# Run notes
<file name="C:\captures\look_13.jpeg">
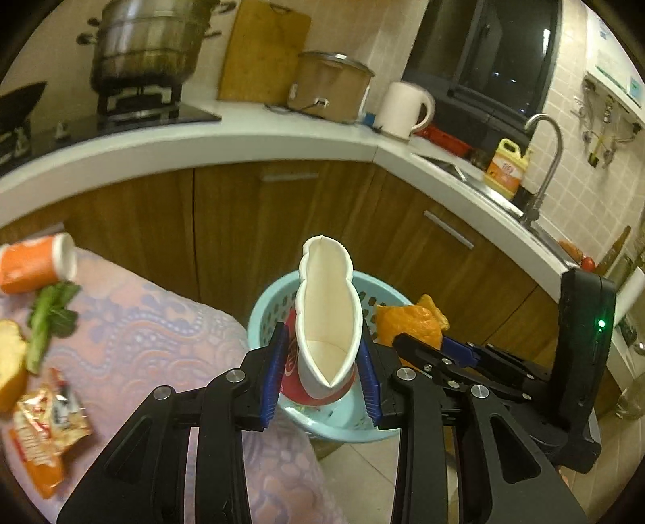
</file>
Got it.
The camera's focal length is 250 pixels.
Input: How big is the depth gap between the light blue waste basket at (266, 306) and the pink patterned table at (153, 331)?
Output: 13.4 cm.
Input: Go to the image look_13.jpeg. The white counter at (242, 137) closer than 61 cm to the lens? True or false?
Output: True.
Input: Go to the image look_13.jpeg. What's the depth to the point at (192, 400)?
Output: Around 6.3 cm.
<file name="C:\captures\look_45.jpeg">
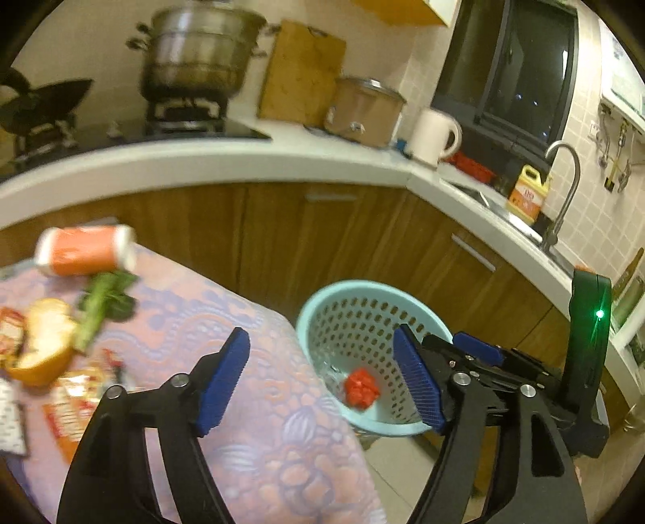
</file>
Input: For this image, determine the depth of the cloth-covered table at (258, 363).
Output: The cloth-covered table at (258, 363) sits about 20.6 cm away.
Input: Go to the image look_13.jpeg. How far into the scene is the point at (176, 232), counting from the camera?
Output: Roughly 37.9 cm from the viewpoint.
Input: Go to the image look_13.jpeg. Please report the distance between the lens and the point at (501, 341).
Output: Somewhere near 47.4 cm.
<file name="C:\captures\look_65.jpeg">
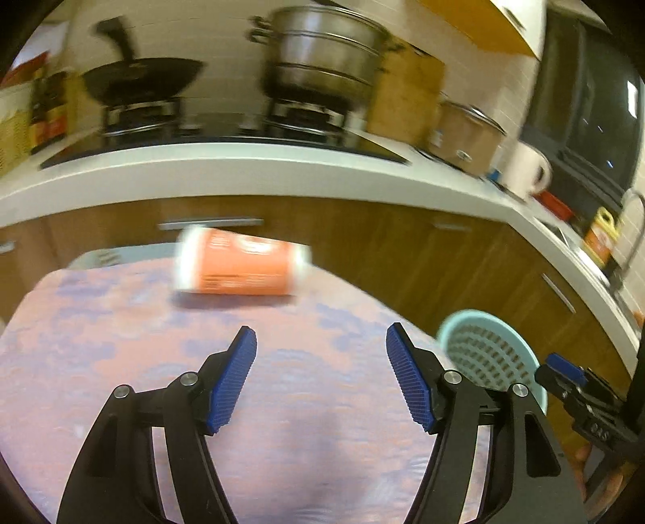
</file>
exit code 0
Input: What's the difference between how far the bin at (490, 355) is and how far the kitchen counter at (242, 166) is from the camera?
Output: The bin at (490, 355) is 14.0 cm farther back.
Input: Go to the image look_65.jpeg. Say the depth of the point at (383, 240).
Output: That's 47.3 cm.
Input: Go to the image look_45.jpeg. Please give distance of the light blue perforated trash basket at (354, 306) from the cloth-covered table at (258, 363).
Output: Just about 27.0 cm.
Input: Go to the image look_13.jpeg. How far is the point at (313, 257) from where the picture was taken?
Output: About 11.6 cm from the camera.
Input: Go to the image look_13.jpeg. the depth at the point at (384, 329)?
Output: 19.0 cm.
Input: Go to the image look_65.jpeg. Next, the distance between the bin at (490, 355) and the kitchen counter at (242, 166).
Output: I'd say 57.2 cm.
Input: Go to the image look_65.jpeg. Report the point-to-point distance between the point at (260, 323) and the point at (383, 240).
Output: Close to 32.2 cm.
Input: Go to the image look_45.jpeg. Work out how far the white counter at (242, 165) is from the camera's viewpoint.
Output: I'd say 35.6 cm.
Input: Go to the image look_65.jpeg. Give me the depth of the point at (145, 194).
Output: Somewhere near 24.6 cm.
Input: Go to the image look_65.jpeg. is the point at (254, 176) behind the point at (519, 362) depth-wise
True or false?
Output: False.
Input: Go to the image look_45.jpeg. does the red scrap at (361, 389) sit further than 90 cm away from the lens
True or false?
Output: False.
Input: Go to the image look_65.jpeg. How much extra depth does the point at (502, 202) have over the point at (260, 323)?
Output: Around 32.2 cm, I think.
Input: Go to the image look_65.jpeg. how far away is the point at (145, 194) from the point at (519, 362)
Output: About 69.5 cm apart.
